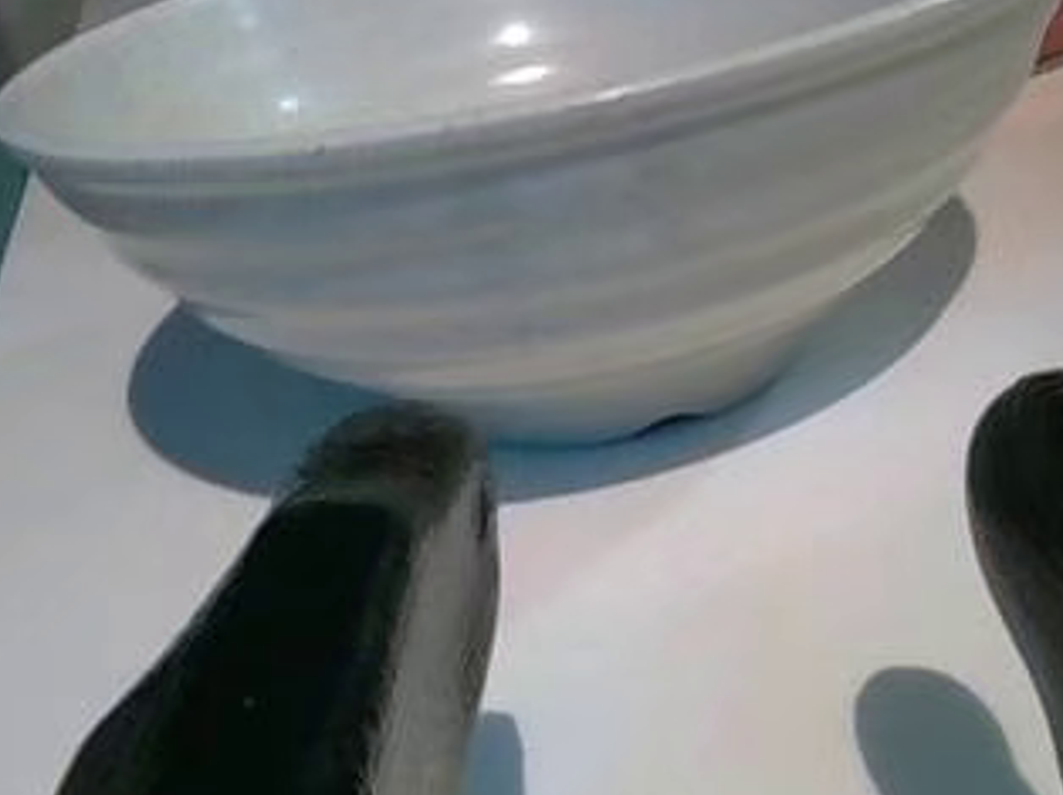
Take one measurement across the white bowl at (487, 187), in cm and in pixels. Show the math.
Physical size ≈ 11.6 cm
Edges: (138, 267), (1030, 63)
Size in the image = √((1030 - 138)² + (267 - 63)²) = 915 px
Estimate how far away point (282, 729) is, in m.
0.067
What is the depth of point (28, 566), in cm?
21.2
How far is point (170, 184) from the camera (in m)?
0.149
